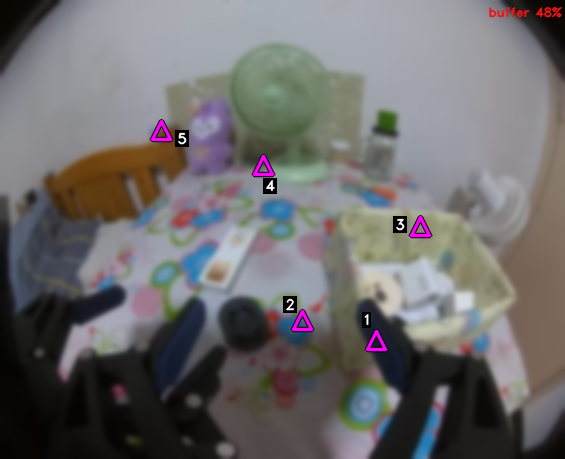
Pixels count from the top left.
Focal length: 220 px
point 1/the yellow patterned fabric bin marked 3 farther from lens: the yellow patterned fabric bin marked 3
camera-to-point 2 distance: 24.2 cm
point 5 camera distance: 53.9 cm
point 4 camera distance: 60.2 cm
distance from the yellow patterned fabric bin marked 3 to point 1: 22.0 cm
